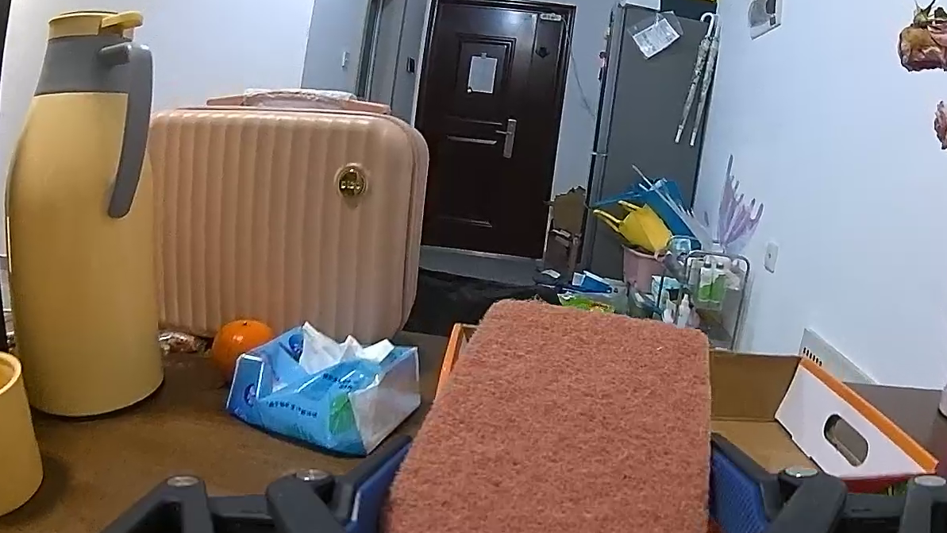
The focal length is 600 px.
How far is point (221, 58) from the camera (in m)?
2.358
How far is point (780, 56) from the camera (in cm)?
192.7
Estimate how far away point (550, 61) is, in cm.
442.9
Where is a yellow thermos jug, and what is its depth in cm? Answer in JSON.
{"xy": [78, 238], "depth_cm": 32.0}
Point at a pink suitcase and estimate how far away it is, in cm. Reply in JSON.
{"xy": [285, 214], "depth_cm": 49.2}
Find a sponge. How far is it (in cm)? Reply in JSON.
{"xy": [563, 445], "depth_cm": 12.7}
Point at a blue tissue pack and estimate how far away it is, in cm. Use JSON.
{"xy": [325, 389], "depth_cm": 40.1}
